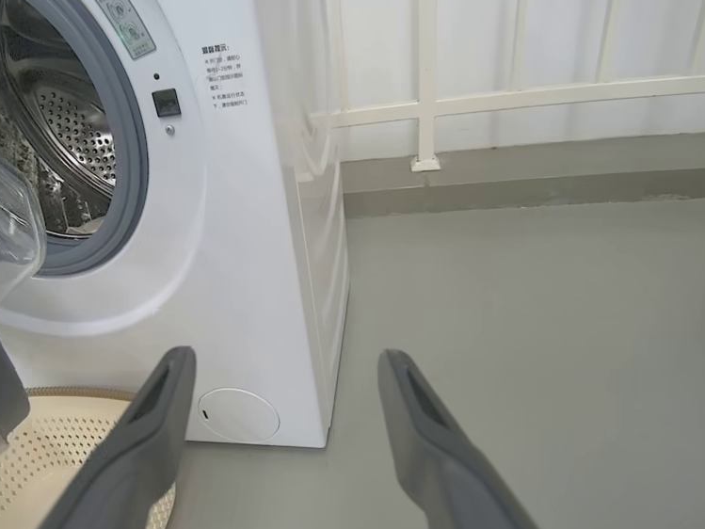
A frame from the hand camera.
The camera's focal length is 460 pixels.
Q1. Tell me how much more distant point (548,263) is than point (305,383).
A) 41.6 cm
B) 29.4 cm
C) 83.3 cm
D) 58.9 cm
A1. A)

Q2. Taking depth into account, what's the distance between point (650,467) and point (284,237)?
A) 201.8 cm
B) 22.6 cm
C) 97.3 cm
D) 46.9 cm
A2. D)

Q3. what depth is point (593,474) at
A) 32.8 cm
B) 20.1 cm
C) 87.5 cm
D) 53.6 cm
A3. D)

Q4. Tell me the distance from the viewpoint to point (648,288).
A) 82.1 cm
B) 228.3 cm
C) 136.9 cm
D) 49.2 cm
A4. A)

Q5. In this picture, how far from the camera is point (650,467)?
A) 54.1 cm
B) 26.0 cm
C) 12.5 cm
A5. A)

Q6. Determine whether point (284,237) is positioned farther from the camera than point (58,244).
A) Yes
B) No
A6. B)

